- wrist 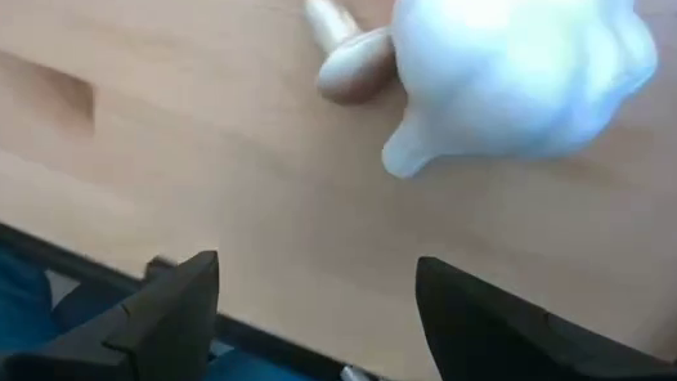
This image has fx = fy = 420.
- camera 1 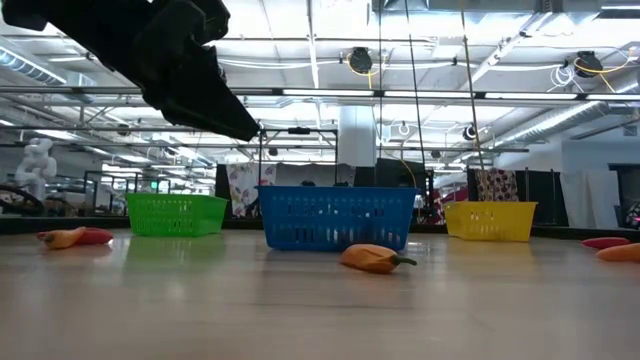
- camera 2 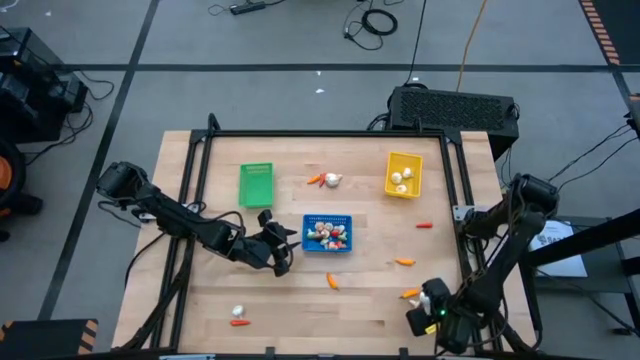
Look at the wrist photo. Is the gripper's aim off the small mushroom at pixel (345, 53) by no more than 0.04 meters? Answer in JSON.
{"answer": false}

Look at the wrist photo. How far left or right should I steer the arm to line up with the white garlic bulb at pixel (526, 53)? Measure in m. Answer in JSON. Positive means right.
{"right_m": 0.039}

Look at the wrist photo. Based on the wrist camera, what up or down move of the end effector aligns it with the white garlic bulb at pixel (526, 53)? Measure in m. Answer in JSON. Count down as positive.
{"down_m": -0.054}

